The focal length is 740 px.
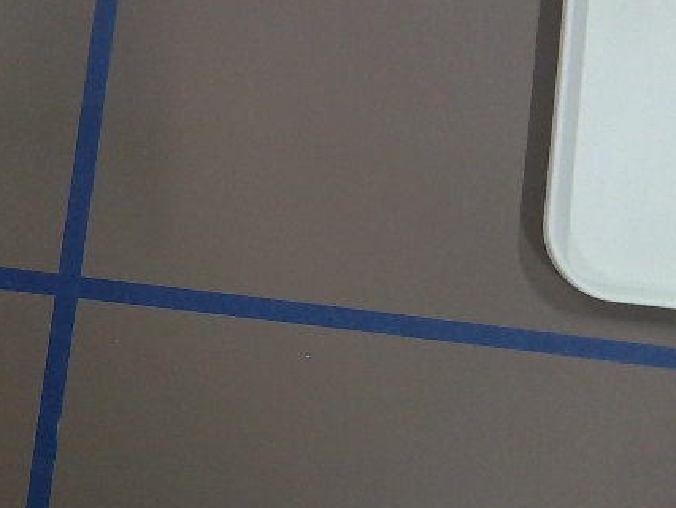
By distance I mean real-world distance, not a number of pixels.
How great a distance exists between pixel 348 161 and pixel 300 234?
1.63 inches

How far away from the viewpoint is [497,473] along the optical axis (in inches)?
13.59

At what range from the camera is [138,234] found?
33.5cm

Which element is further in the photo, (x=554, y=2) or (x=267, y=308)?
(x=554, y=2)

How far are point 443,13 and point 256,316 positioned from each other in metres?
0.171

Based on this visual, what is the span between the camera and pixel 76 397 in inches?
12.83

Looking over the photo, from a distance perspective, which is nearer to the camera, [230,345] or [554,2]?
[230,345]

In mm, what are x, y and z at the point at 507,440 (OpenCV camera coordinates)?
(78, 87, 347)

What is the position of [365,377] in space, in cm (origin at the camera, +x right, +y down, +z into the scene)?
(1.3, 5.7, 34.2)

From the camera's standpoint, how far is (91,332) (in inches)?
12.95

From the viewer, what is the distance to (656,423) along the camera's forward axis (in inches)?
14.02

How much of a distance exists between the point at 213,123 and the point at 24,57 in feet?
0.301

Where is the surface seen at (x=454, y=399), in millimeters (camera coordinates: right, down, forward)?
(54, 68, 346)

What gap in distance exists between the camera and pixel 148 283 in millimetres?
334

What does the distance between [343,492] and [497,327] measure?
4.12 inches

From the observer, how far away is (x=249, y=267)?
0.340 meters

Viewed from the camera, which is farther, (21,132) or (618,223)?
(618,223)

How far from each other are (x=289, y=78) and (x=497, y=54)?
3.97 inches

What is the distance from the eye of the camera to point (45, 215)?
331 millimetres

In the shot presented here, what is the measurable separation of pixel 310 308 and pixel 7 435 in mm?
147

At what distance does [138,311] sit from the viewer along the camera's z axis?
332mm
